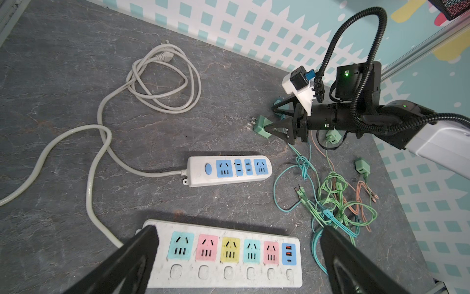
The left/right displacement of the small power strip @ (211, 170) relative to the tool tip is 49 mm to the left.
Relative to the end effector, the plug @ (262, 121) falls on the right.
The gripper's remaining advance to be level with the small power strip @ (211, 170) is 204 mm.
The plug @ (262, 121) lies ahead of the gripper tips, along the gripper axis, by 346 mm.
